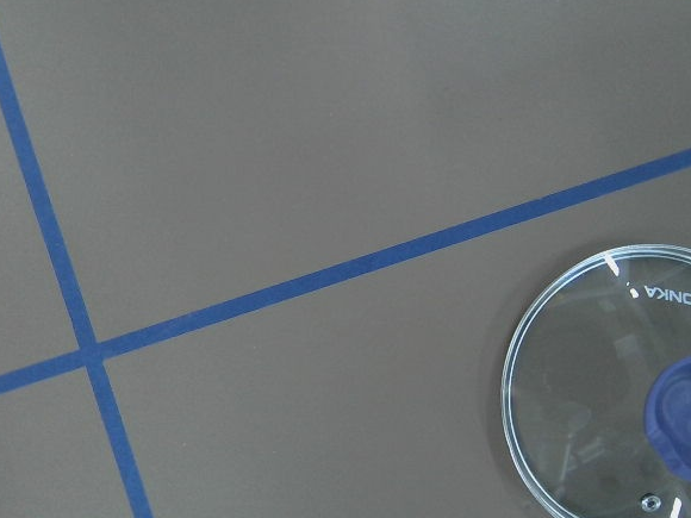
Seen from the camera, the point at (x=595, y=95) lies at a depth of 32.6 cm.
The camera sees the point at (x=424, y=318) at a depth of 32.8 cm.
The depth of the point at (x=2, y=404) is 34.0 cm.
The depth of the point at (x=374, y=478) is 33.1 cm.
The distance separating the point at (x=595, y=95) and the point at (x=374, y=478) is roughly 25.4 cm.
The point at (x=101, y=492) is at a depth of 33.7 cm.
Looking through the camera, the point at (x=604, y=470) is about 32.4 cm away.
